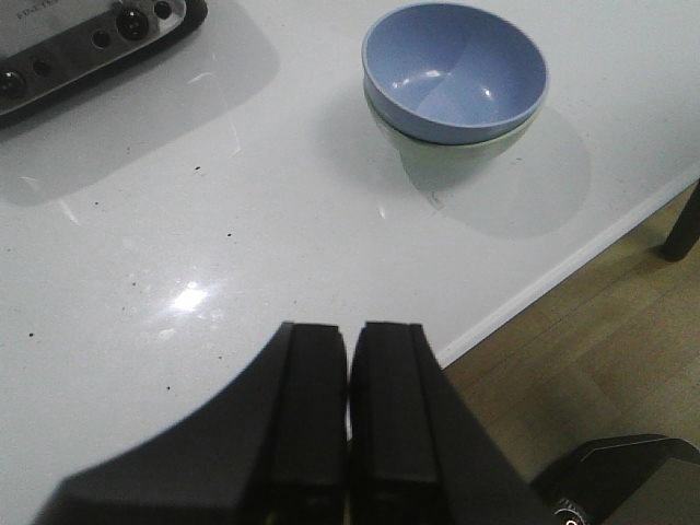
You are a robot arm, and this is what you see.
### How far is the surface at x=118, y=18 from me, looking through this camera? Round it.
Depth: 47 centimetres.

### Is it the case that the surface at x=553, y=382 lies farther from the camera than the surface at x=515, y=252?
Yep.

### What's the depth of the surface at x=566, y=91 in this frame? Round it.
Approximately 45 centimetres.

### What is the direct line distance between the surface at x=170, y=191 and the surface at x=515, y=252? Round it.
Just about 28 centimetres.

